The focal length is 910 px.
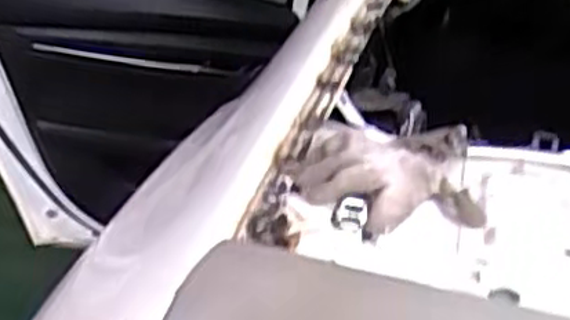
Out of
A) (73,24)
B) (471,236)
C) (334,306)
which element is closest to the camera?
(334,306)

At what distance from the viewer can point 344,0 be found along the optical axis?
3.144 feet

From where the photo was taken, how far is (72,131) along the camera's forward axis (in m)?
2.063

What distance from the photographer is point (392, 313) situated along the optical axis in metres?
0.611

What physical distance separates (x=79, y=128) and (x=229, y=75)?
0.357 meters

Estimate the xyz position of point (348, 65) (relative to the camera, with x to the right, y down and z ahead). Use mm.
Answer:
(63, -94, 896)

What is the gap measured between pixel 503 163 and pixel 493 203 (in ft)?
0.491

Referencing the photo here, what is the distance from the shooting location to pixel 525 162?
966 millimetres

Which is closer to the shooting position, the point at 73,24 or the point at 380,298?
the point at 380,298

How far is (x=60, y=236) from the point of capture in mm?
2375

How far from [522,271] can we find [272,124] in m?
0.256

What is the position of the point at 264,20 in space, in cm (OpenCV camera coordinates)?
(-4.7, -32.1, 208.5)

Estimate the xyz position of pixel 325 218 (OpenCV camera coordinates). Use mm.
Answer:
(33, 48, 744)

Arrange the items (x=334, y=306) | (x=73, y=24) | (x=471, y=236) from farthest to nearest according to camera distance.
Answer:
(x=73, y=24), (x=471, y=236), (x=334, y=306)

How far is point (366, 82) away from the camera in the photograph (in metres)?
1.177

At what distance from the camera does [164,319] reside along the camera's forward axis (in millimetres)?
644

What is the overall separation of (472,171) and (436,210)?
0.161m

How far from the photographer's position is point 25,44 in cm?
206.9

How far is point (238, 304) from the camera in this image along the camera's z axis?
641 millimetres

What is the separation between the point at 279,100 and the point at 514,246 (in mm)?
257

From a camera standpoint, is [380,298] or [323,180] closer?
[380,298]

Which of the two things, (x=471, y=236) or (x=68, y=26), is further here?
(x=68, y=26)
